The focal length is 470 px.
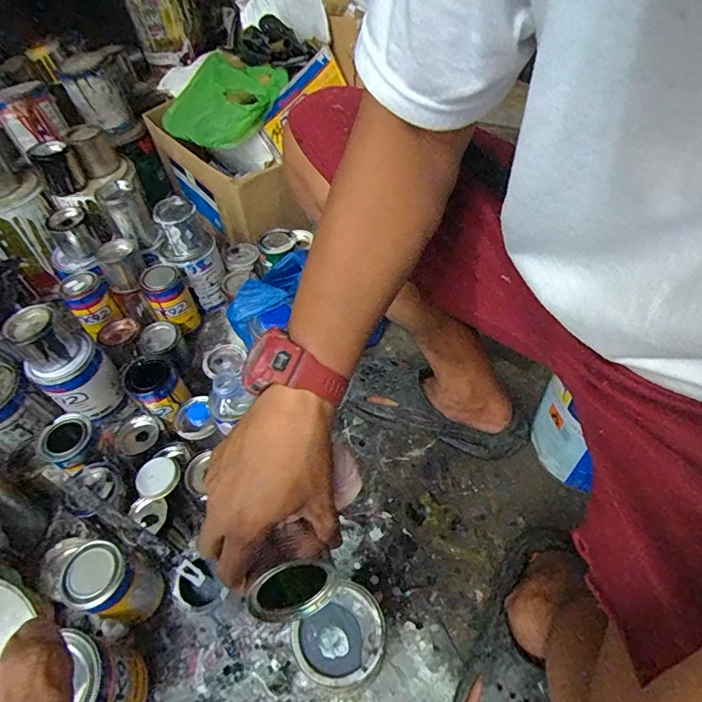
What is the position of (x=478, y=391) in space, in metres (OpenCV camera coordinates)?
(0.176, 0.056, 0.655)

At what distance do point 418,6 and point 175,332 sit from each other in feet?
2.280

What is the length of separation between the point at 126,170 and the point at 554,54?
895mm

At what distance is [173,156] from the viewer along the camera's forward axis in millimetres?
1014

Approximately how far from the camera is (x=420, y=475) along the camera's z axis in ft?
2.351

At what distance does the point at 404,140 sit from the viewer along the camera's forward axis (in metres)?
0.333

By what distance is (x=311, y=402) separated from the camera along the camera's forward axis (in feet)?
1.103

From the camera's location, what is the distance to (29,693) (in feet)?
0.490

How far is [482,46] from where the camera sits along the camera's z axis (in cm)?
27.1

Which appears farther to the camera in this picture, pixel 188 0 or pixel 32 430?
pixel 188 0

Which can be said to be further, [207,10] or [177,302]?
[207,10]

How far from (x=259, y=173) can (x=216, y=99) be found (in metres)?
0.158

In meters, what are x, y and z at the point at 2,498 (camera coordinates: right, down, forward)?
(-0.461, 0.195, 0.626)

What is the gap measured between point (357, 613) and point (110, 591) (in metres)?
0.271

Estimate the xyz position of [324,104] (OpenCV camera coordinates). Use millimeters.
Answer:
(-26, -245, 469)

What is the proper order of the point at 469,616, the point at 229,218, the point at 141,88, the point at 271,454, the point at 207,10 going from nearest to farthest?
the point at 271,454, the point at 469,616, the point at 229,218, the point at 141,88, the point at 207,10

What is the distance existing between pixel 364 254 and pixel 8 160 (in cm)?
91.8

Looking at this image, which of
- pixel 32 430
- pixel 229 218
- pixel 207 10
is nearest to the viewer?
pixel 32 430

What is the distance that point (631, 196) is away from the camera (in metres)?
0.242

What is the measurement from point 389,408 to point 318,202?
1.109ft

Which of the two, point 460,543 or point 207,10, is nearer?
point 460,543

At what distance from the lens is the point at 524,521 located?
2.165 ft

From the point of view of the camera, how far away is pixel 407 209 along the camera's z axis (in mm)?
342
